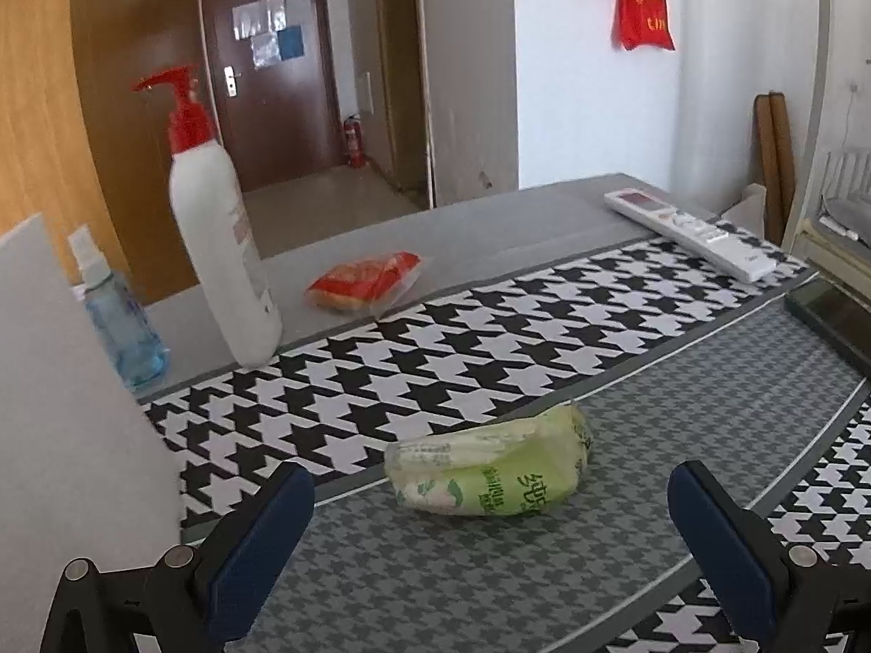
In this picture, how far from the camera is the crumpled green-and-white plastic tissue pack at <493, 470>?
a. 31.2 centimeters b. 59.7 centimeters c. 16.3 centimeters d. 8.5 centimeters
c
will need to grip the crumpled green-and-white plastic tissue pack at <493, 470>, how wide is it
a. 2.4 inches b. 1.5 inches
b
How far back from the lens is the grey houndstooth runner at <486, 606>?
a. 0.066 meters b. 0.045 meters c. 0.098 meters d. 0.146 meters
d
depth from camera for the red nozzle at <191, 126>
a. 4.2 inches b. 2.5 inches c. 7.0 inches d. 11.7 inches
c
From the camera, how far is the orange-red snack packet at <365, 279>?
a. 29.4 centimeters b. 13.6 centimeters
a
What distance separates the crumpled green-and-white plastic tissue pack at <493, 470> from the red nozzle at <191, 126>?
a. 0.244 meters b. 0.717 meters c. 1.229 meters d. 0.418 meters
a
